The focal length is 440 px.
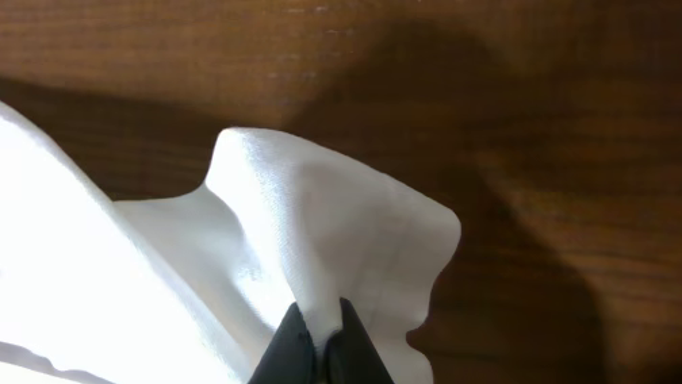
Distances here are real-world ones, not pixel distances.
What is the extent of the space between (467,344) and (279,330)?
0.286 feet

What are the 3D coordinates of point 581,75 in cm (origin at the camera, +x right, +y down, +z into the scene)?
(6.8, -3.3, 12.7)

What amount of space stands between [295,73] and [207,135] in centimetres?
4.4

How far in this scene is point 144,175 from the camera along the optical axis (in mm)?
180

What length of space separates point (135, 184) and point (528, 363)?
0.528 feet

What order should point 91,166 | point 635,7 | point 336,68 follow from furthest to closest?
1. point 91,166
2. point 336,68
3. point 635,7

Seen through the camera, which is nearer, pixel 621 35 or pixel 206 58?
pixel 621 35

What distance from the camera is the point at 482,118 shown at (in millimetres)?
136

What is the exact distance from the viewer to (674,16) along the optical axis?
0.118 metres

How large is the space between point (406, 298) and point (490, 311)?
0.086ft

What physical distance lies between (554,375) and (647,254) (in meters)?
0.045

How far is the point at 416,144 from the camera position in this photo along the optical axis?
5.64 inches

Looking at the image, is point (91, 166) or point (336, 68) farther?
point (91, 166)

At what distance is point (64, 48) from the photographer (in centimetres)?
18.8

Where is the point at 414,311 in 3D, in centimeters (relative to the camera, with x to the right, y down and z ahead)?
(2.4, 3.9, 14.6)

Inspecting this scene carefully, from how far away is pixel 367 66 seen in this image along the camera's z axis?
0.478 feet

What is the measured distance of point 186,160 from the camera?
17.3 cm

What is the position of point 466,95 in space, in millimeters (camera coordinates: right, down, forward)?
(39, -30, 137)

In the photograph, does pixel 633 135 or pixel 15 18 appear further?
pixel 15 18

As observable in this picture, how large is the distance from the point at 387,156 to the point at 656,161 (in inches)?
2.95

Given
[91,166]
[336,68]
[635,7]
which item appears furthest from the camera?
[91,166]

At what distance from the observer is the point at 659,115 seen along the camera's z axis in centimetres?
12.2

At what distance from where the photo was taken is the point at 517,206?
0.446ft
